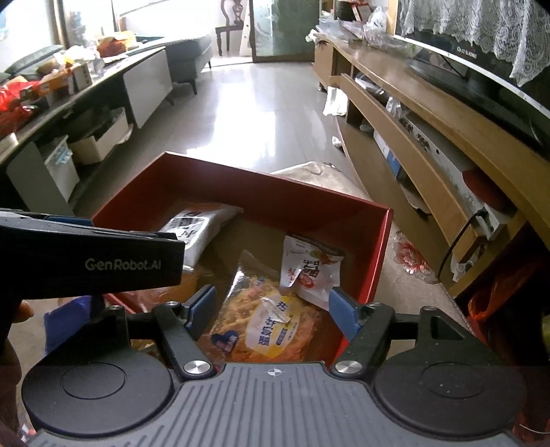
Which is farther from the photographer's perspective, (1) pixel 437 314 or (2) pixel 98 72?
(2) pixel 98 72

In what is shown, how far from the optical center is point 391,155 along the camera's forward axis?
612 mm

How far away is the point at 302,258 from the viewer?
0.24 meters

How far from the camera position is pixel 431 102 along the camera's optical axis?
0.33 m

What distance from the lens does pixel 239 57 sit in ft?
7.62

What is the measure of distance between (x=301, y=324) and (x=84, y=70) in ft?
3.15

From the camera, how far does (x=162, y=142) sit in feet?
3.36

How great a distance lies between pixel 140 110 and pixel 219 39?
7.786 ft

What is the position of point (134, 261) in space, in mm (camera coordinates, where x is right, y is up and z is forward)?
(-62, -13, 101)

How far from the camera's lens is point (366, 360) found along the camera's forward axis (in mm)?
59

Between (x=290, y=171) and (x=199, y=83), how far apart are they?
1756 millimetres

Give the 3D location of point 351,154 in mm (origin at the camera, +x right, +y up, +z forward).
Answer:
(216, 218, 677)

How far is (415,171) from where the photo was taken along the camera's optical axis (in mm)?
369

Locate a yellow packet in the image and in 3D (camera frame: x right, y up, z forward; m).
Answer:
(268,323), at (-0.004, -0.070, 0.188)

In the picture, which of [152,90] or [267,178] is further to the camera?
[152,90]

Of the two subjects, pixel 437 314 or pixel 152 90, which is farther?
pixel 152 90

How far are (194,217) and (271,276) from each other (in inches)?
3.84

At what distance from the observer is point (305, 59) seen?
2103mm

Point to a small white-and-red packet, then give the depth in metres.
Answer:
(309, 272), 0.219 metres
